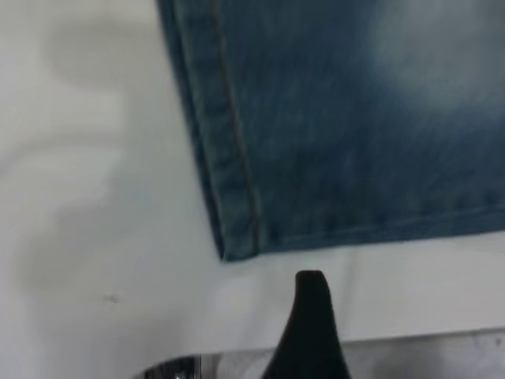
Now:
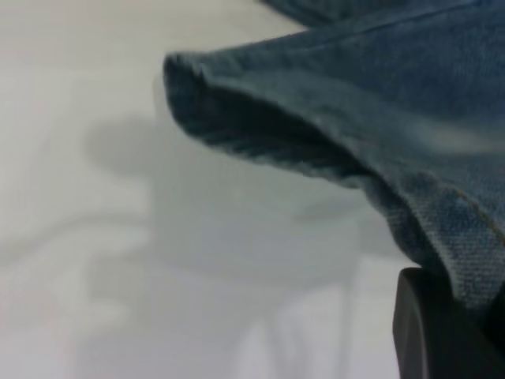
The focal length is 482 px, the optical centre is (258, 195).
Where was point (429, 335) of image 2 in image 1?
on the gripper
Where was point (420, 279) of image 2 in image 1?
on the gripper
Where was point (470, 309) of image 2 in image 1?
on the gripper
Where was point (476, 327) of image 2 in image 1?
on the gripper
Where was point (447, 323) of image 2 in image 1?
on the gripper
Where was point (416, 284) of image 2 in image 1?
on the gripper
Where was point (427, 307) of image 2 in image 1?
on the gripper
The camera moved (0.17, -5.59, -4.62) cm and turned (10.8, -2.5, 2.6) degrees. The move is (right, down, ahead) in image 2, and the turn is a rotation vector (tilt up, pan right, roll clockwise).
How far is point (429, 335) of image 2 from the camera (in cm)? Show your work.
Same point in image 1: it moves with the camera, so can't triangulate
Depth by eye ~ 9.4 cm
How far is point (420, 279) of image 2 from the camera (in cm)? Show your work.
Same point in image 1: it moves with the camera, so can't triangulate
Depth by eye ~ 11.9 cm
